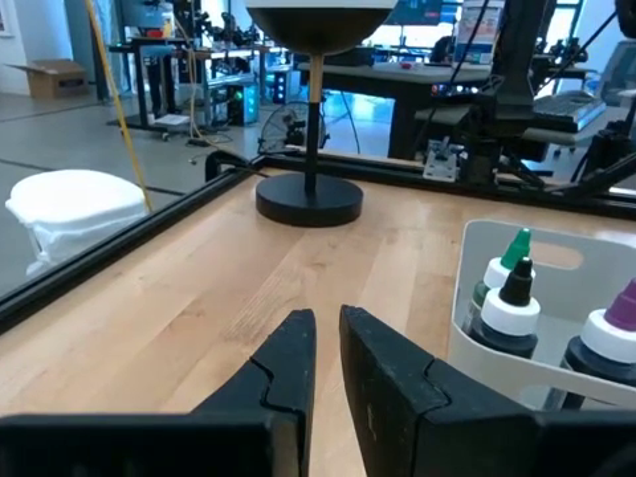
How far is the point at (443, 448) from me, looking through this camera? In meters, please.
0.055 m
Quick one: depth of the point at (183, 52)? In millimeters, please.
4027 mm
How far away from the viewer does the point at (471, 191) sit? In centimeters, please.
72.5 cm
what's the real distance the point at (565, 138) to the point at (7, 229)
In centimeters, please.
259.5 cm
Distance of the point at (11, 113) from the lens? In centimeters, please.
475.6 cm
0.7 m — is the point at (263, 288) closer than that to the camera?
yes
